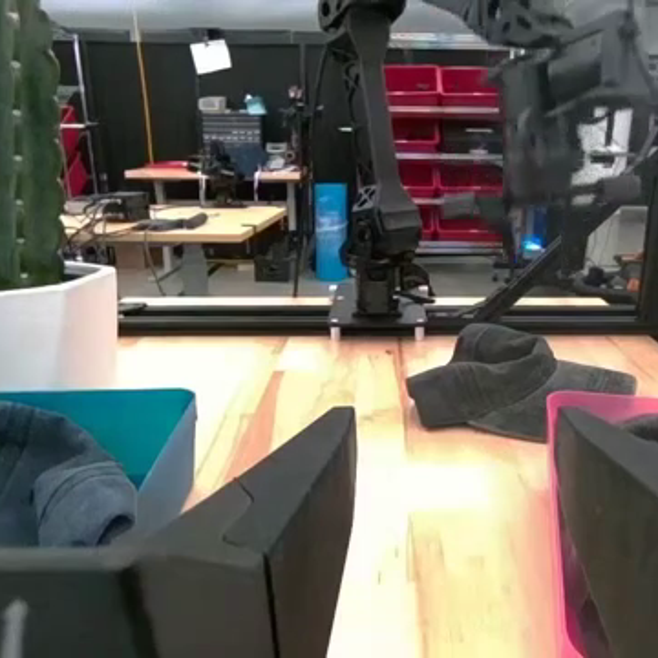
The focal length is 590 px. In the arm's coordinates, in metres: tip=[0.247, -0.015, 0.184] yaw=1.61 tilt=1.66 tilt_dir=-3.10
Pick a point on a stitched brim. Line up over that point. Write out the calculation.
Stitched brim: pixel (516, 421)
Going straight down, the gripper lands: below the image
Offset right in the image ≈ 0.095 m
Offset up in the image ≈ 0.401 m
Image right, in the arm's axes = (cos(yaw), sin(yaw)) = (cos(1.61), sin(1.61)) = (-0.039, 0.999)
Image up, in the arm's axes = (-sin(yaw), cos(yaw)) = (-0.999, -0.039)
Move = offset right · image right + offset up · image up = 0.095 · (-0.039, 0.999) + 0.401 · (-0.999, -0.039) = (-0.404, 0.079) m
New position = tip + move = (0.247, -0.015) + (-0.404, 0.079) = (-0.157, 0.064) m
Distance to move = √((-0.404)² + 0.079²) = 0.412 m
Lined up to begin with (within 0.02 m)? 0.412 ≥ 0.02, so no
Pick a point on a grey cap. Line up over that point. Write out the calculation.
Grey cap: pixel (487, 392)
Going straight down, the gripper lands: below the image
Offset right in the image ≈ 0.068 m
Offset up in the image ≈ 0.416 m
Image right, in the arm's axes = (cos(yaw), sin(yaw)) = (cos(1.61), sin(1.61)) = (-0.039, 0.999)
Image up, in the arm's axes = (-sin(yaw), cos(yaw)) = (-0.999, -0.039)
Move = offset right · image right + offset up · image up = 0.068 · (-0.039, 0.999) + 0.416 · (-0.999, -0.039) = (-0.418, 0.052) m
New position = tip + move = (0.247, -0.015) + (-0.418, 0.052) = (-0.171, 0.037) m
Distance to move = √((-0.418)² + 0.052²) = 0.421 m
Lined up to begin with (within 0.02 m)? 0.421 ≥ 0.02, so no
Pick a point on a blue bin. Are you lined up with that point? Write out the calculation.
Blue bin: pixel (137, 421)
Going straight down, the gripper lands: below the image
Offset right in the image ≈ -0.209 m
Offset up in the image ≈ 0.310 m
Image right, in the arm's axes = (cos(yaw), sin(yaw)) = (cos(1.61), sin(1.61)) = (-0.039, 0.999)
Image up, in the arm's axes = (-sin(yaw), cos(yaw)) = (-0.999, -0.039)
Move = offset right · image right + offset up · image up = -0.209 · (-0.039, 0.999) + 0.310 · (-0.999, -0.039) = (-0.302, -0.221) m
New position = tip + move = (0.247, -0.015) + (-0.302, -0.221) = (-0.055, -0.236) m
Distance to move = √((-0.302)² + (-0.221)²) = 0.374 m
Lined up (within 0.02 m)? 0.374 ≥ 0.02, so no
